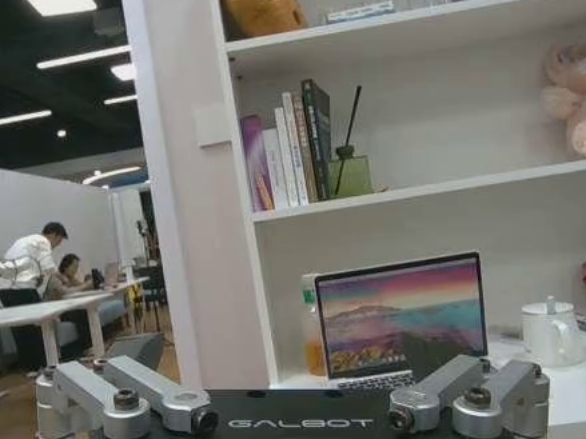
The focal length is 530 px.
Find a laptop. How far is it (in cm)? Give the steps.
Pixel: (398, 319)
Endpoints: (322, 335), (483, 312)
Size in pixels = sqrt((483 - 322)^2 + (335 - 312)^2) = 163 px
Actual size ≈ 29.7 cm
Distance = focal length * actual size / size in pixels = 530 * 29.7 / 163 = 96.6 cm
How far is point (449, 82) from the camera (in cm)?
124.3
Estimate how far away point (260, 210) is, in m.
1.106
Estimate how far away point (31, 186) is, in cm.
627.9
